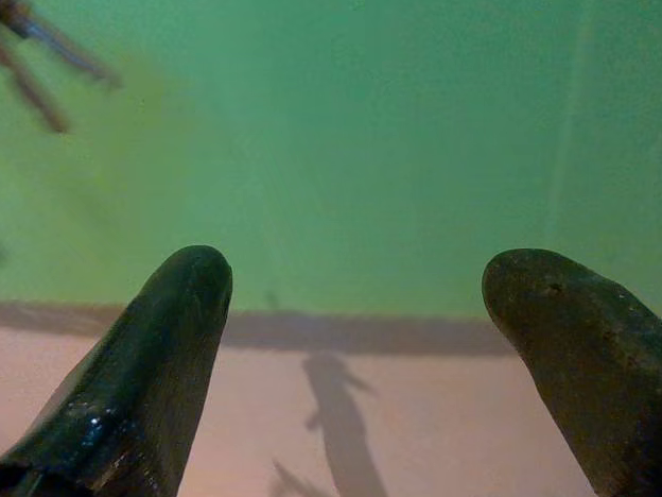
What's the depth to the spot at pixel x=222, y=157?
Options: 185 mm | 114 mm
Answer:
185 mm
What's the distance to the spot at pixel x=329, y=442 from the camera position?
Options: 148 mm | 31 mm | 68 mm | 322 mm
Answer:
322 mm
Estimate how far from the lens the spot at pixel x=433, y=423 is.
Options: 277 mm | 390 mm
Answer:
277 mm
